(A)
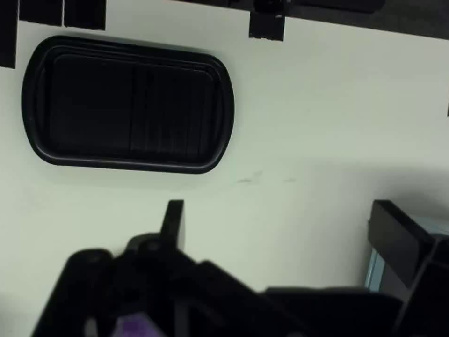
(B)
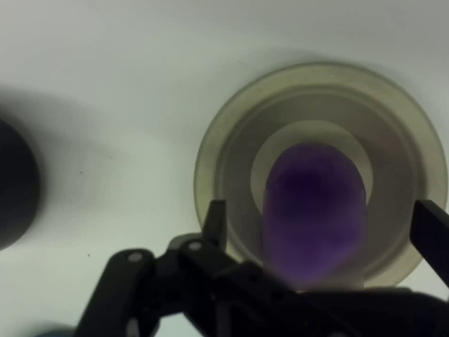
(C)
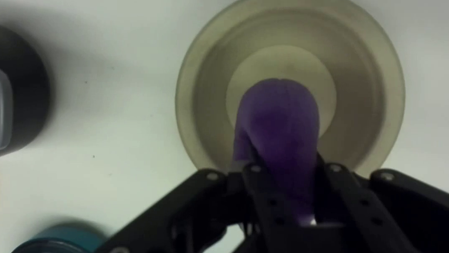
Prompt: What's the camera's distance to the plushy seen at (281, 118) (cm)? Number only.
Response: 14.0

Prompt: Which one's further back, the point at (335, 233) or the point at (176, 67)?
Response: point at (176, 67)

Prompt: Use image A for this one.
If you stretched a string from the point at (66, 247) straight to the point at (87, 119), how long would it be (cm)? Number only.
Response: 17.5

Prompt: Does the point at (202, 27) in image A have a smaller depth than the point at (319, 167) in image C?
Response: no

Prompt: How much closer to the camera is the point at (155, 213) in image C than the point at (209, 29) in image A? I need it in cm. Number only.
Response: 35.6

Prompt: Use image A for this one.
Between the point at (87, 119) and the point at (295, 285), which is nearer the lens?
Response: point at (87, 119)

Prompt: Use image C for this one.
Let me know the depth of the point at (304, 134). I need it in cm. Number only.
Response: 13.9

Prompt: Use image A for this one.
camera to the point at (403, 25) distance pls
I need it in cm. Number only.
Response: 133.3

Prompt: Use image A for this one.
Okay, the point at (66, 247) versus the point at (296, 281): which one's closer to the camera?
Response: point at (66, 247)

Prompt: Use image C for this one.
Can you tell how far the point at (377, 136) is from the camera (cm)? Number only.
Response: 23.0

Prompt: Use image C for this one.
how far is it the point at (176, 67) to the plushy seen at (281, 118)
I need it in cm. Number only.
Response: 13.7

